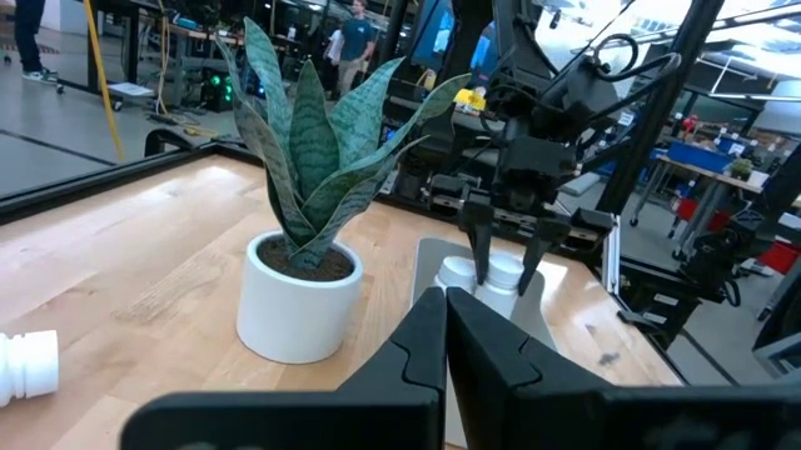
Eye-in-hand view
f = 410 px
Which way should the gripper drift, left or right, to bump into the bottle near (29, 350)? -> Left
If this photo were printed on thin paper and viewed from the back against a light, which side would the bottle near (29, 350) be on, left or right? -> Right
